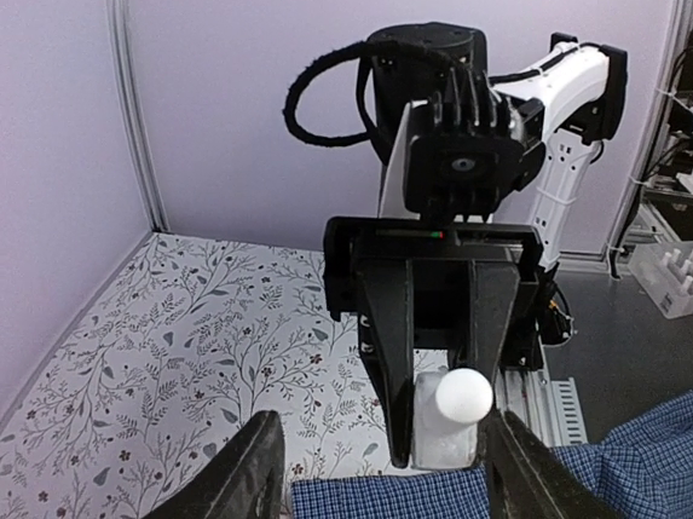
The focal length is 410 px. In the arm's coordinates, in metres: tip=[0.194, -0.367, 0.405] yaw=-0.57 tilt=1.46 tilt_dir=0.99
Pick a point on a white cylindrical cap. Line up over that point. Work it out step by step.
White cylindrical cap: pixel (463, 392)
Going straight down, the gripper lands: below the picture
Error right in the picture ~ 0.021 m
Error up in the picture ~ 0.010 m
Picture right, in the arm's axes = (cos(yaw), sin(yaw)) = (cos(-0.57), sin(-0.57)) = (0.842, -0.540)
Picture up, in the arm's axes = (-sin(yaw), cos(yaw)) = (0.540, 0.842)
Move = error right * picture right + error up * picture up = 0.021 * (0.842, -0.540) + 0.010 * (0.540, 0.842) = (0.023, -0.003) m
Goal = tip + move = (0.194, -0.367) + (0.023, -0.003) = (0.217, -0.370) m
Distance to move = sqrt(0.023**2 + (-0.003)**2) = 0.023 m
Lined up to begin with (within 0.02 m)? 0.023 >= 0.02, so no
